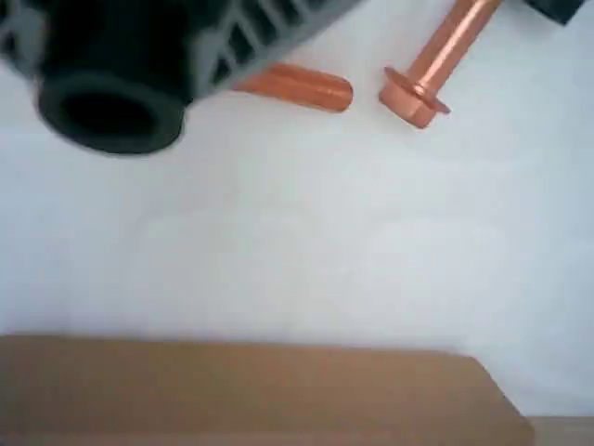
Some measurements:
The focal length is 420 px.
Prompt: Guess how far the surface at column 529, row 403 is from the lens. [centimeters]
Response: 18.6

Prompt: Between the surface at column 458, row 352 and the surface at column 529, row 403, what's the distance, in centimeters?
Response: 4.0

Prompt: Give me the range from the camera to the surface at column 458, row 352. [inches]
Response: 7.2

